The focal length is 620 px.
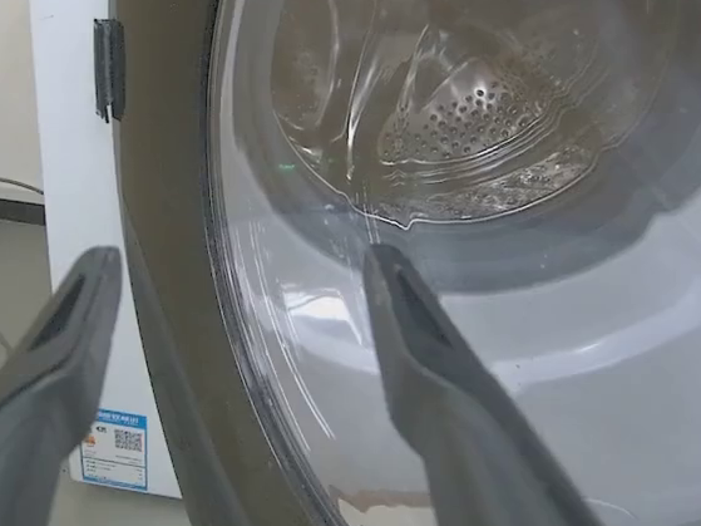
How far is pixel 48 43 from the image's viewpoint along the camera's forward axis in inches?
14.51

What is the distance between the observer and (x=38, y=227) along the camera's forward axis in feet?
3.390

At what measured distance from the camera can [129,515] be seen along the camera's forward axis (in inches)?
24.49

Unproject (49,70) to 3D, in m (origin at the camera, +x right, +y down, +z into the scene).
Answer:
(-0.201, -0.128, 0.378)

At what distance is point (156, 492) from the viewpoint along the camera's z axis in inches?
24.21

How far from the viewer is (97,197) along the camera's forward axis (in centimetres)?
43.1

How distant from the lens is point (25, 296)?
2.888 feet

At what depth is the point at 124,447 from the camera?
1.897ft

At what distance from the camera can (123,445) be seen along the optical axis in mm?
576

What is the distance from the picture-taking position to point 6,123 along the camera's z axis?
0.944 m
